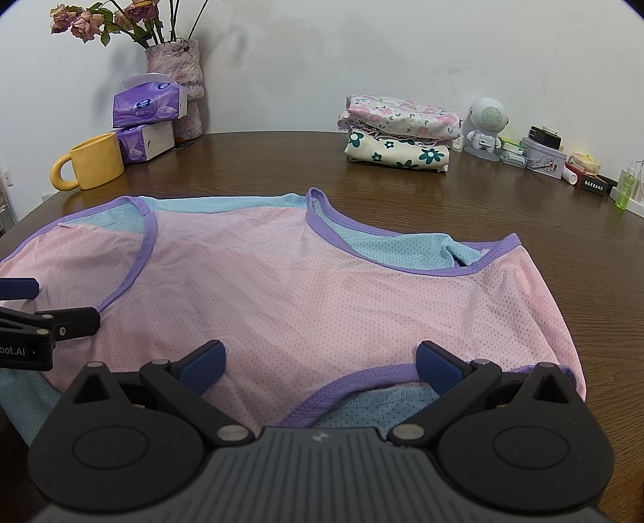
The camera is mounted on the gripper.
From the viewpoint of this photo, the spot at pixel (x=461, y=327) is 16.6 cm away.
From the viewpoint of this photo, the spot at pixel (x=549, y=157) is 47.7 cm away.
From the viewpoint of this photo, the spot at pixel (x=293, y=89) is 57.3 cm away.
